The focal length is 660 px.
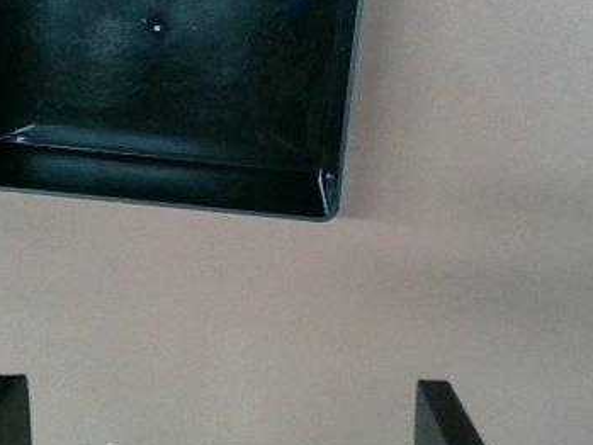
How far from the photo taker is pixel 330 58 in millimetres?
545

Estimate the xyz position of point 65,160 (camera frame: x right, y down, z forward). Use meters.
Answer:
(-0.196, -0.053, 0.547)

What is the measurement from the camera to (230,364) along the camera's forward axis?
64.2cm

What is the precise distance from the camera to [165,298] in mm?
621

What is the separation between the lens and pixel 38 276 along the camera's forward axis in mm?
615

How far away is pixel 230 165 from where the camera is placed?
1.895ft

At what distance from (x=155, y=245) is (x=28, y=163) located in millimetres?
136

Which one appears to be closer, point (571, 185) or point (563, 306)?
point (571, 185)

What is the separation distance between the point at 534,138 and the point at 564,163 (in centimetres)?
3.6

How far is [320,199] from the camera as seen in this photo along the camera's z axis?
0.52m

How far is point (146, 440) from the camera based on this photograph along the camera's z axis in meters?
0.67

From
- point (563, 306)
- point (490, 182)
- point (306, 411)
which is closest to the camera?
point (490, 182)

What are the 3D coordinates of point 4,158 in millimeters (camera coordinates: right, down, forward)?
(-243, -53, 535)

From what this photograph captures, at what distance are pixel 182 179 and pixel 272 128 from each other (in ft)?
0.30

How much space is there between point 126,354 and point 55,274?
0.10 metres

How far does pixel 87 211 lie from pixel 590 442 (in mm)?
527

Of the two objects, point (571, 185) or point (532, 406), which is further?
point (532, 406)

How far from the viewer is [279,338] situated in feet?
2.08

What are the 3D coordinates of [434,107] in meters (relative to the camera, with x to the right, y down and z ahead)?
(0.117, -0.098, 0.557)

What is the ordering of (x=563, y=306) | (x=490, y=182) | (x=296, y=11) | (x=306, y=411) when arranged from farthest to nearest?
1. (x=306, y=411)
2. (x=563, y=306)
3. (x=490, y=182)
4. (x=296, y=11)

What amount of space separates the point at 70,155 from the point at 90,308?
0.504ft

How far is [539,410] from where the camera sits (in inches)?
25.72
